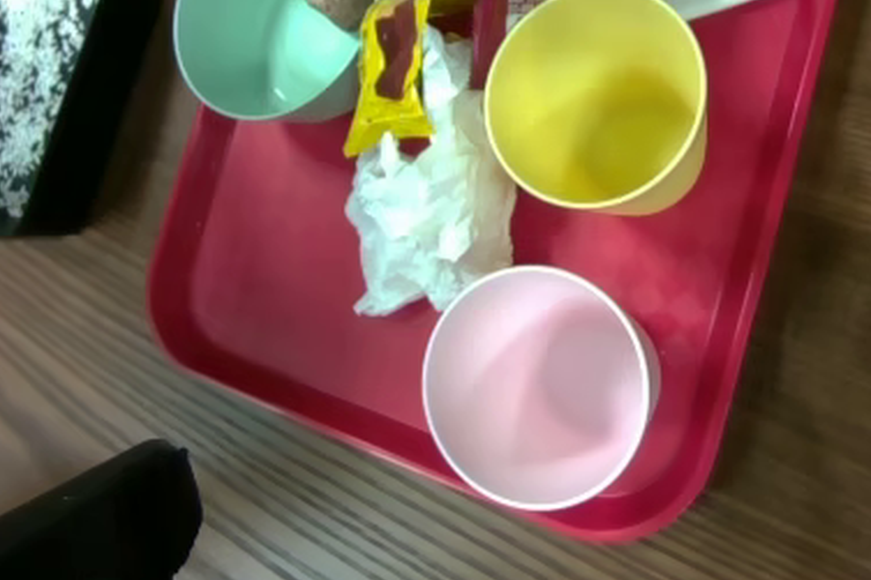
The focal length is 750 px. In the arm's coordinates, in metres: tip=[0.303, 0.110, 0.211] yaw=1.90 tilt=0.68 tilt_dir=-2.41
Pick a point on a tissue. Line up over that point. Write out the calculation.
Tissue: at (433, 199)
Where the gripper would land: (703, 391)
Offset right in the image ~ -0.097 m
Offset up in the image ~ 0.073 m
Image right, in the arm's axes = (cos(yaw), sin(yaw)) = (cos(1.90), sin(1.90)) = (-0.323, 0.946)
Image up, in the arm's axes = (-sin(yaw), cos(yaw)) = (-0.946, -0.323)
Move = offset right * image right + offset up * image up = -0.097 * (-0.323, 0.946) + 0.073 * (-0.946, -0.323) = (-0.038, -0.115) m
Target = tip + move = (0.303, 0.110) + (-0.038, -0.115) = (0.265, -0.005) m
Length of the move = sqrt((-0.038)**2 + (-0.115)**2) = 0.121 m
Already lined up (within 0.02 m)? 0.121 >= 0.02, so no
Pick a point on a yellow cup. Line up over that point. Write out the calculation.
Yellow cup: at (597, 84)
Where the gripper would land: (703, 391)
Offset right in the image ~ -0.036 m
Offset up in the image ~ 0.120 m
Image right, in the arm's axes = (cos(yaw), sin(yaw)) = (cos(1.90), sin(1.90)) = (-0.323, 0.946)
Image up, in the arm's axes = (-sin(yaw), cos(yaw)) = (-0.946, -0.323)
Move = offset right * image right + offset up * image up = -0.036 * (-0.323, 0.946) + 0.120 * (-0.946, -0.323) = (-0.102, -0.073) m
Target = tip + move = (0.303, 0.110) + (-0.102, -0.073) = (0.201, 0.037) m
Length of the move = sqrt((-0.102)**2 + (-0.073)**2) = 0.125 m
Already lined up (within 0.02 m)? 0.125 >= 0.02, so no
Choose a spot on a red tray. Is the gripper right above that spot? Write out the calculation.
Red tray: at (257, 276)
Where the gripper would land: (703, 391)
Offset right in the image ~ -0.224 m
Offset up in the image ~ 0.051 m
Image right, in the arm's axes = (cos(yaw), sin(yaw)) = (cos(1.90), sin(1.90)) = (-0.323, 0.946)
Image up, in the arm's axes = (-sin(yaw), cos(yaw)) = (-0.946, -0.323)
Move = offset right * image right + offset up * image up = -0.224 * (-0.323, 0.946) + 0.051 * (-0.946, -0.323) = (0.024, -0.228) m
Target = tip + move = (0.303, 0.110) + (0.024, -0.228) = (0.327, -0.118) m
Length of the move = sqrt(0.024**2 + (-0.228)**2) = 0.229 m
Lined up (within 0.02 m)? 0.229 >= 0.02, so no
